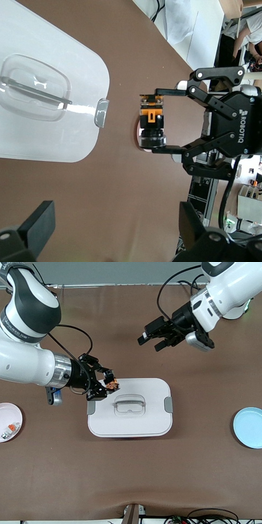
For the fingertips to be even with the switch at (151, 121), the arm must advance 8.1 centimetres.
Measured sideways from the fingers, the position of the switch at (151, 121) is 3.4 centimetres to the right.
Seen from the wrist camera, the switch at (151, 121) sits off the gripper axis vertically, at 6.8 centimetres up.
